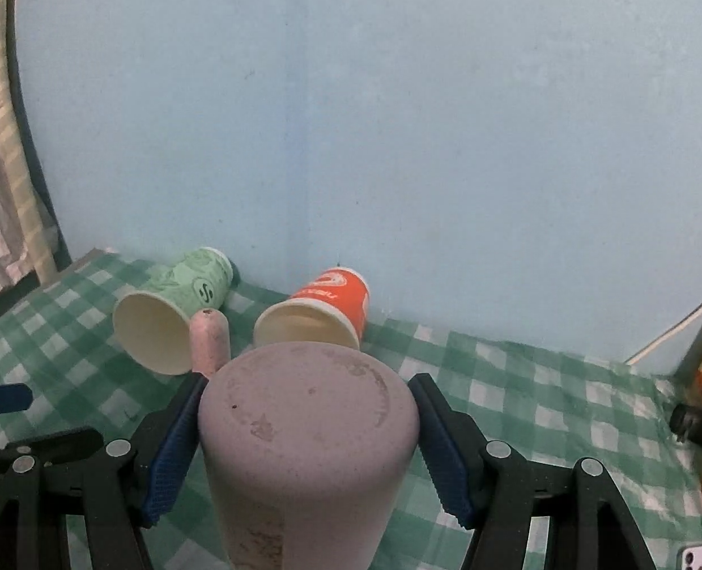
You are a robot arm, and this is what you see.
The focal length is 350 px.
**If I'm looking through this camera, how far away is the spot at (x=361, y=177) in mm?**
313 mm

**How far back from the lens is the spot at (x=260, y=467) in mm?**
70 mm

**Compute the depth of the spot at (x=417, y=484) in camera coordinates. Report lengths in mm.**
218 mm

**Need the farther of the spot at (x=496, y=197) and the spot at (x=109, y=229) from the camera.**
the spot at (x=109, y=229)

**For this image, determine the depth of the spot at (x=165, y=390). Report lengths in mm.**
261 mm

